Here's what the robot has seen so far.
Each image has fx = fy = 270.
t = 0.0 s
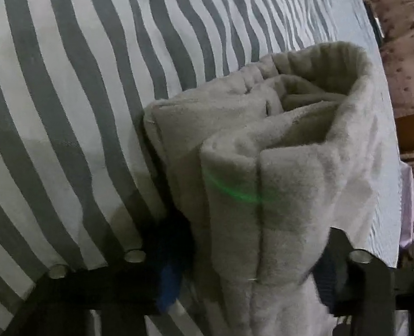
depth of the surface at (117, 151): 96 mm
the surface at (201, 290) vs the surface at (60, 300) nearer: the surface at (60, 300)
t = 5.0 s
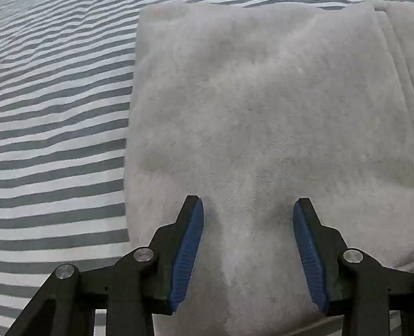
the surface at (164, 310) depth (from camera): 70 mm
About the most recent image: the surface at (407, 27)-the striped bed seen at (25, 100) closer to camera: the surface at (407, 27)
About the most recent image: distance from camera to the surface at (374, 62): 130 mm
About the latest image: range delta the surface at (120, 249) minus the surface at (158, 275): 84 mm
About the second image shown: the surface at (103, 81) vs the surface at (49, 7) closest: the surface at (103, 81)
